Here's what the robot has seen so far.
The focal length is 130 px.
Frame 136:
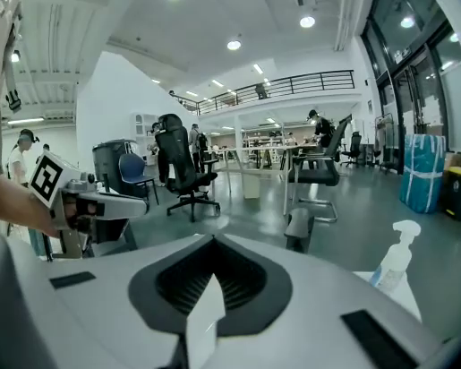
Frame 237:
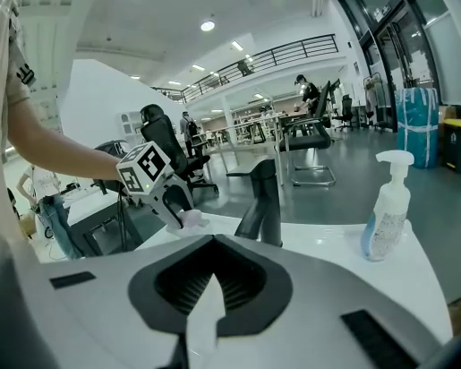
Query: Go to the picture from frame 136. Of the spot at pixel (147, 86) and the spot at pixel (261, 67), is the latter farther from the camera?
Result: yes
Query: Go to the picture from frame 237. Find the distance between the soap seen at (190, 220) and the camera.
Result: 30 cm
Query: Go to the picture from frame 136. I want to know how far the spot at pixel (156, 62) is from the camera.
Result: 445 cm
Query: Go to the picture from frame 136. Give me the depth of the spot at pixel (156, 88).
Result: 310 cm
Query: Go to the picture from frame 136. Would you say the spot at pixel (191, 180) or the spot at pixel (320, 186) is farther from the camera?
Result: the spot at pixel (320, 186)
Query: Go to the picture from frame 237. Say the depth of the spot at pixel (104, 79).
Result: 185 cm
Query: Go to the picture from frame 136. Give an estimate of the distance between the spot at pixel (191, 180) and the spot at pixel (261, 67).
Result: 712 cm
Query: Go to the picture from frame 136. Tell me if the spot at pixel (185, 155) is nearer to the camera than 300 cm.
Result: yes
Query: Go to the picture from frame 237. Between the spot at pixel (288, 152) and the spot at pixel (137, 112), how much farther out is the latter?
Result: 158 cm
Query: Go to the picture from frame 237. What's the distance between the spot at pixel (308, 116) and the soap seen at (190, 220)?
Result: 305 cm
